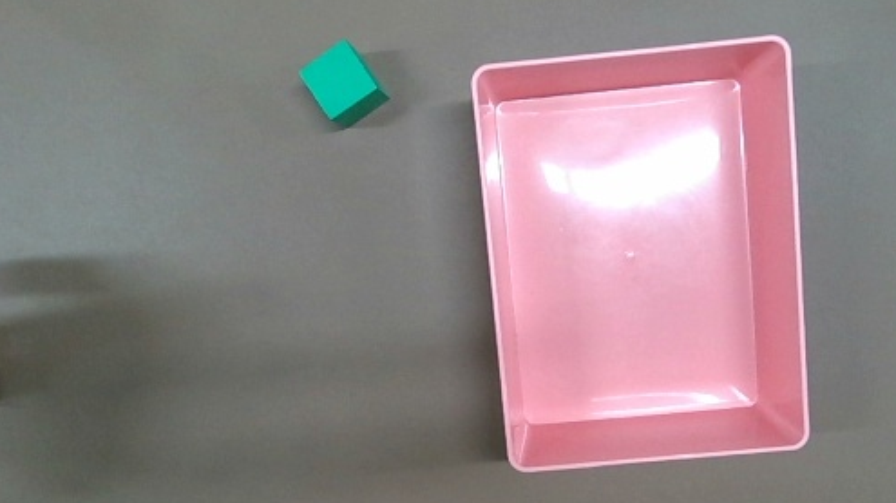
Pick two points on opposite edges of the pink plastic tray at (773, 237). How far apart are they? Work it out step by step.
True size ≈ 32.7 cm
Opposite edges: (629, 52), (663, 460)
Size in the image = sqrt((663 - 629)^2 + (460 - 52)^2) = 409 px
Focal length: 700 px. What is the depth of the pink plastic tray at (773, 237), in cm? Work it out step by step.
Depth = focal length * true size / size in the image = 700 * 32.7 / 409 = 56.0 cm
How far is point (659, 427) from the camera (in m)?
0.63
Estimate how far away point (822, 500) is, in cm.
66.2
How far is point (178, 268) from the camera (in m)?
0.66
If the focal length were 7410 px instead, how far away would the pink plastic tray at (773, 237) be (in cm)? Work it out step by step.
Depth = focal length * true size / size in the image = 7410 * 32.7 / 409 = 592.4 cm
